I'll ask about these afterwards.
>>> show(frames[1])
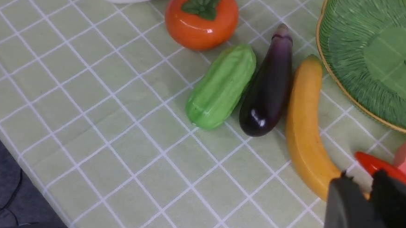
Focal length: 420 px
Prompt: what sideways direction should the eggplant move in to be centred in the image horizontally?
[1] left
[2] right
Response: 1

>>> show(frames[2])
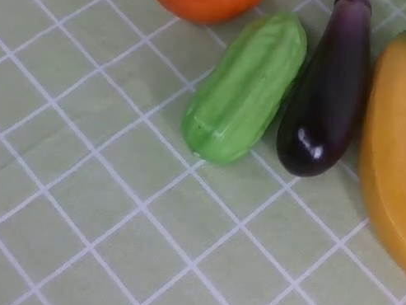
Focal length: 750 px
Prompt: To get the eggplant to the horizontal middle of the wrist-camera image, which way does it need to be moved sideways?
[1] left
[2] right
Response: 1

